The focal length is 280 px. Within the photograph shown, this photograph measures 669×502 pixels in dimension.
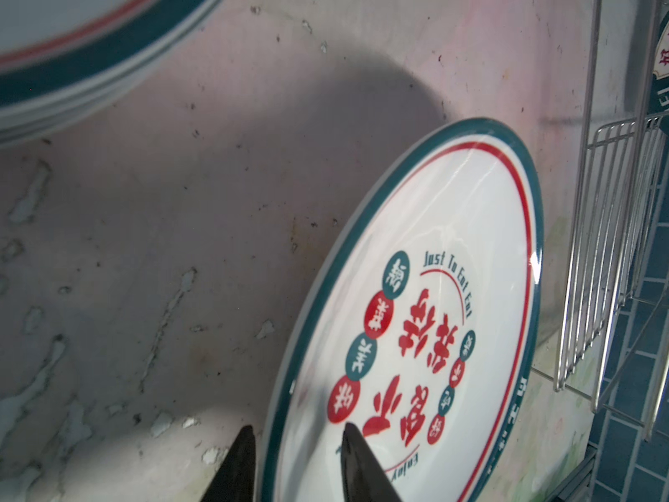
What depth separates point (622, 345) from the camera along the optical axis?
0.60 meters

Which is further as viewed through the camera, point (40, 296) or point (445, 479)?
point (445, 479)

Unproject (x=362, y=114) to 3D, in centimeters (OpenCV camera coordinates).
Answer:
(1.1, -5.7, 13.5)

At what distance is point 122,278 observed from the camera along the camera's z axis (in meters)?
0.08

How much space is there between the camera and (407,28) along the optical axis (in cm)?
14.8

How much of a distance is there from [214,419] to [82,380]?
0.05 meters

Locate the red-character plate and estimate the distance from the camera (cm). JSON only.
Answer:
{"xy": [427, 325], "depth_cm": 15.1}

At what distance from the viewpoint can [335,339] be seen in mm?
105

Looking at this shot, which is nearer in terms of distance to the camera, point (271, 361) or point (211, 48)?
point (211, 48)

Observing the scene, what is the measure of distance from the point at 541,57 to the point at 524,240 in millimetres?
141

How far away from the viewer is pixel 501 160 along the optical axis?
149 mm

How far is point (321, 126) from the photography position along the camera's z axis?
12.1 cm

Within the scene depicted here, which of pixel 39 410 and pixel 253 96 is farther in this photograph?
pixel 253 96

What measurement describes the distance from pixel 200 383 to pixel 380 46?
154 millimetres

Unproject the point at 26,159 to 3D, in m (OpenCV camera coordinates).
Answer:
(-0.079, -0.022, 0.064)

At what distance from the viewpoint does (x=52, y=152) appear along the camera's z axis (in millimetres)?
67

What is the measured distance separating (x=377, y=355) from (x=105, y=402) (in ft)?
0.34

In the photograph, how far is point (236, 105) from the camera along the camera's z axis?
0.10m
